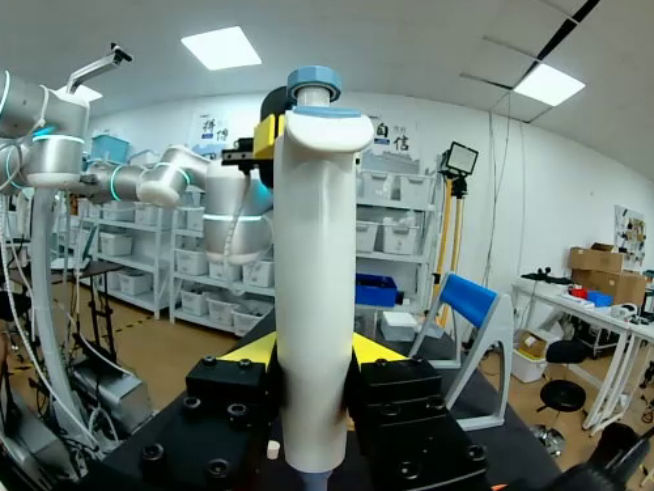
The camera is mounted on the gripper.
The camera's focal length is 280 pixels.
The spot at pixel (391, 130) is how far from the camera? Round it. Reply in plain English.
The depth is 2.6 meters.
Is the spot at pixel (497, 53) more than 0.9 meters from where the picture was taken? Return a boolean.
true
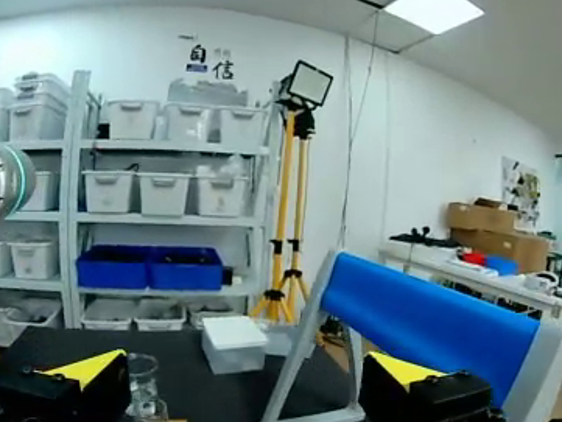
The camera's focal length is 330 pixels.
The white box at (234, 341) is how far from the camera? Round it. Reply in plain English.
The depth is 0.6 meters.
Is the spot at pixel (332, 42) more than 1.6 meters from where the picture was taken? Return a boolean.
true
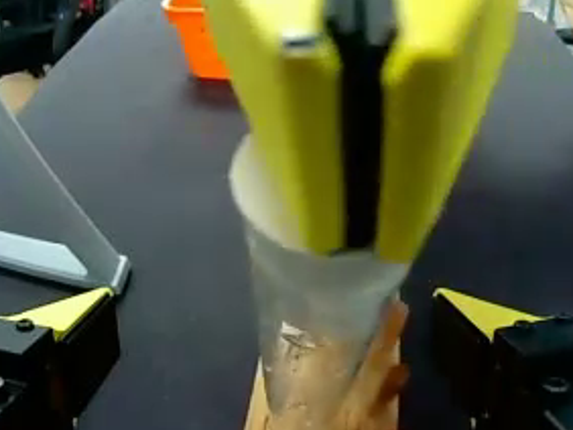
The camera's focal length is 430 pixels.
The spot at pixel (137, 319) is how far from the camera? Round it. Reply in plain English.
The depth is 0.3 meters.
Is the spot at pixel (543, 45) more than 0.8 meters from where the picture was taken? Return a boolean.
false
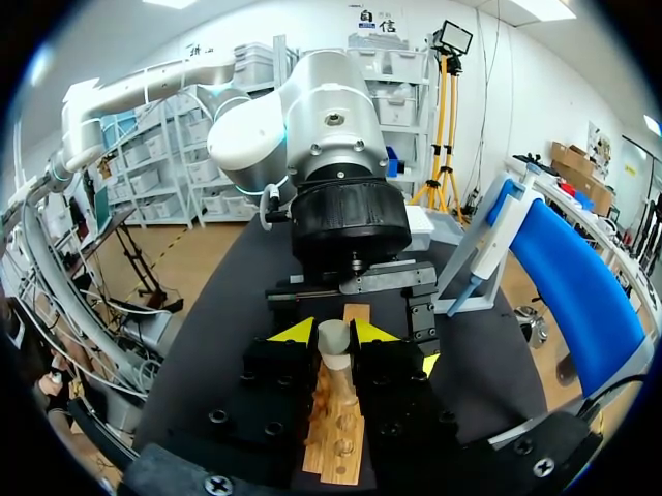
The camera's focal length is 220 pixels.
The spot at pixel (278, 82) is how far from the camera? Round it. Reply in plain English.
The depth is 1.3 meters.
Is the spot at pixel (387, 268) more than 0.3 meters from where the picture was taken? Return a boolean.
false
